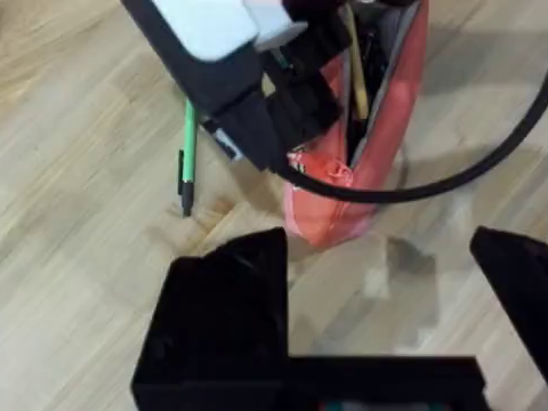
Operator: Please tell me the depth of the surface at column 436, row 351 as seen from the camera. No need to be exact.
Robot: Around 15 in.
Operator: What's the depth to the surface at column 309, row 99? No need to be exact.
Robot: The surface at column 309, row 99 sits about 11 in away.
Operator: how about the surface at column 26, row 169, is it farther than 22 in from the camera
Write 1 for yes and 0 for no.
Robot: 0
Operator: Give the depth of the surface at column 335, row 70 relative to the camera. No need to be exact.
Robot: That's 14 in.
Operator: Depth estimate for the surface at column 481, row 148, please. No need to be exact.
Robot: It's roughly 16 in from the lens.
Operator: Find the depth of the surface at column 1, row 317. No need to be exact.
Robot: The camera is 15 in from the surface at column 1, row 317.
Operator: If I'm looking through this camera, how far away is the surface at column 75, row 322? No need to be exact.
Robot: Maybe 15 in.
